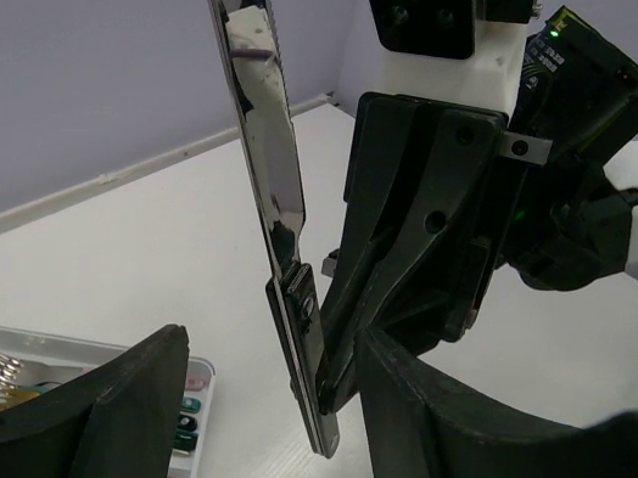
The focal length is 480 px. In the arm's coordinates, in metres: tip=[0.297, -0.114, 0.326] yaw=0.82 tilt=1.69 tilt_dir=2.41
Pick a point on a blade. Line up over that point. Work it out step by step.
Blade: at (258, 73)
Where the gripper would land: (269, 329)
Gap right in the image: about -0.013 m
Gap up in the image: about 0.022 m
Image right, in the arm's axes = (cos(yaw), sin(yaw)) = (cos(0.82), sin(0.82)) = (0.682, 0.731)
Image up, in the arm's axes = (-sin(yaw), cos(yaw)) = (-0.731, 0.682)
Move = gap right * image right + gap up * image up = -0.013 * (0.682, 0.731) + 0.022 * (-0.731, 0.682) = (-0.025, 0.006) m
Goal = tip + move = (0.297, -0.114) + (-0.025, 0.006) = (0.272, -0.108) m
Length of the move = sqrt((-0.025)^2 + 0.006^2) = 0.026 m
Lined up to begin with (within 0.02 m)? 0.026 >= 0.02, so no
